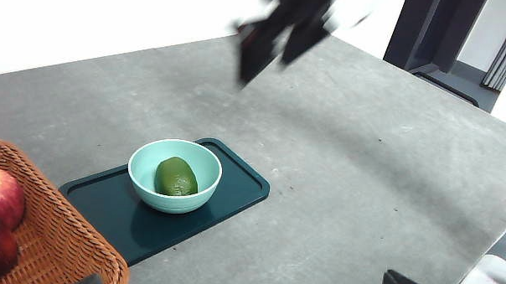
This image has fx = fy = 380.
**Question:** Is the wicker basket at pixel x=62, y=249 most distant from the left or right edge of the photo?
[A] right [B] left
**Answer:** A

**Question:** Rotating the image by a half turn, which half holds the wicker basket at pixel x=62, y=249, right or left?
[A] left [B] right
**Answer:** B

